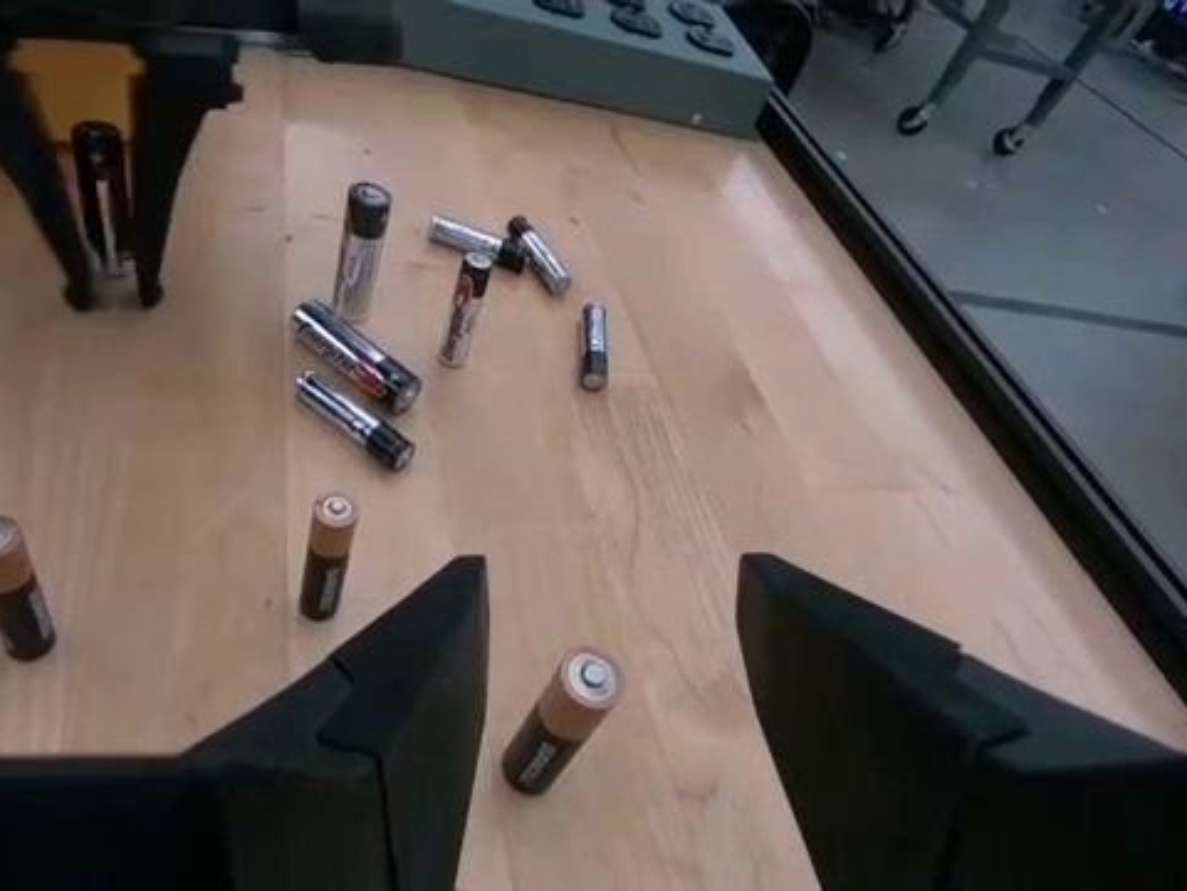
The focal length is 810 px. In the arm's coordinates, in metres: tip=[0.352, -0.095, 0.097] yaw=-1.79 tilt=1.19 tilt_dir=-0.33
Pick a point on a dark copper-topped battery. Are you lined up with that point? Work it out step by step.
Dark copper-topped battery: pixel (557, 718)
Spot straight below the gripper: (454, 862)
Gap right in the picture ≈ 0.013 m
Gap up in the picture ≈ 0.017 m
Picture right, in the arm's axes = (cos(yaw), sin(yaw)) = (cos(-1.79), sin(-1.79)) = (-0.217, -0.976)
Picture up, in the arm's axes = (-sin(yaw), cos(yaw)) = (0.976, -0.217)
Move = gap right · picture right + gap up · picture up = 0.013 · (-0.217, -0.976) + 0.017 · (0.976, -0.217) = (0.014, -0.016) m
Goal = tip + move = (0.352, -0.095) + (0.014, -0.016) = (0.366, -0.111) m
Distance to move = √(0.014² + (-0.016)²) = 0.021 m
Lined up (within 0.02 m)? 0.021 ≥ 0.02, so no
